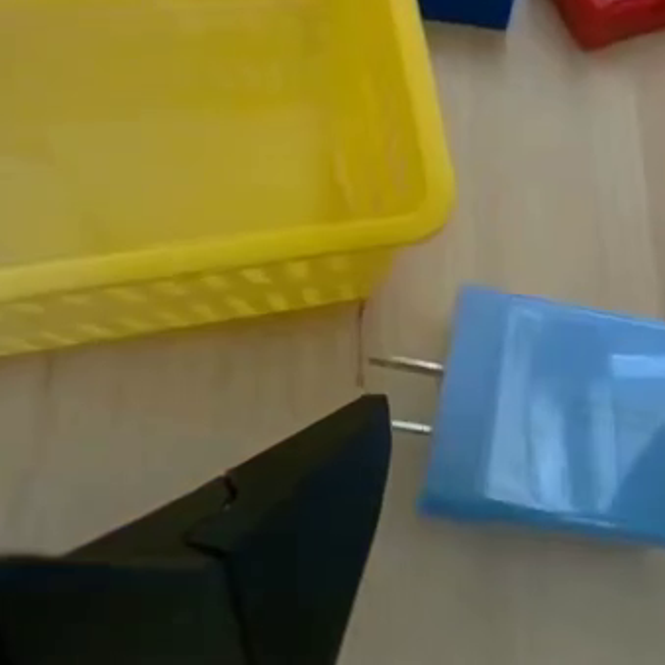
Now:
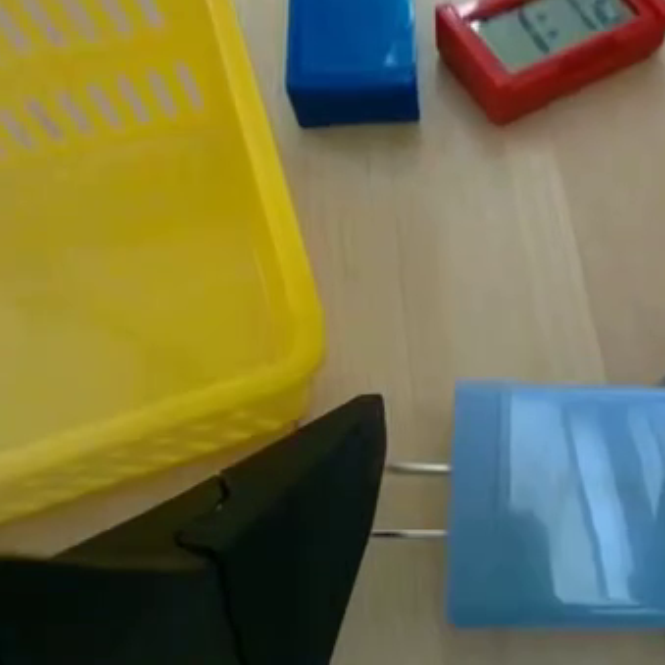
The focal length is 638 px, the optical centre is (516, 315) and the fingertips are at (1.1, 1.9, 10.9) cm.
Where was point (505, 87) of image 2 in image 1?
[601, 9]
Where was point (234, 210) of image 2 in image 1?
[311, 89]
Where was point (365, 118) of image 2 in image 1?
[455, 16]
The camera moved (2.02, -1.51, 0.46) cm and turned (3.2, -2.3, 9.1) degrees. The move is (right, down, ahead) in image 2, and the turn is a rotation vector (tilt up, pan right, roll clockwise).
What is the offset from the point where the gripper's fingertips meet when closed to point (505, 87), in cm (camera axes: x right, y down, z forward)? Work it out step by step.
Same point in image 1: (601, 9)
Lens distortion: small
Without the rotation = (601, 9) rotated by (-3.2, 2.3, -9.1) degrees = (579, 39)
Parallax in x = 579 - 505 = 74 px
Pixels from centre = 579 - 516 = 63 px
Depth = (focal length × move right - pixels from centre × move ahead) / parallax = (638 × 2.02 - 63 × 0.46) / 74 = (1288.76 - 28.98) / 74 = 1259.78 / 74 = 17.0 cm
Right of the camera = (x - centre x) × depth / focal length = (505 - 516) × 17.0 / 638 = -0.3 cm
Down from the camera = (y - centre y) × depth / focal length = (87 - 315) × 17.0 / 638 = -6.1 cm
Offset = (right, down, depth) - fingertips = (-0.3, -6.1, 17.0) - (1.1, 1.9, 10.9) = (-1.4, -8.0, 6.1) cm
Between the fingers? no
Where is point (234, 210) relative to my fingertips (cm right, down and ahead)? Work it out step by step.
Same point in image 1: (311, 89)
Lens distortion: small
Without the rotation = (311, 89) rotated by (-3.2, 2.3, -9.1) degrees = (313, 163)
Parallax in x = 313 - 234 = 79 px
Pixels from centre = 313 - 516 = -203 px
Depth = (focal length × move right - pixels from centre × move ahead) / parallax = (638 × 2.02 - (-203) × 0.46) / 79 = (1288.76 - (-93.38)) / 79 = 1382.14 / 79 = 17.5 cm
Right of the camera = (x - centre x) × depth / focal length = (234 - 516) × 17.5 / 638 = -7.7 cm
Down from the camera = (y - centre y) × depth / focal length = (210 - 315) × 17.5 / 638 = -2.9 cm
Offset = (right, down, depth) - fingertips = (-7.7, -2.9, 17.5) - (1.1, 1.9, 10.9) = (-8.8, -4.8, 6.6) cm
Between the fingers? no
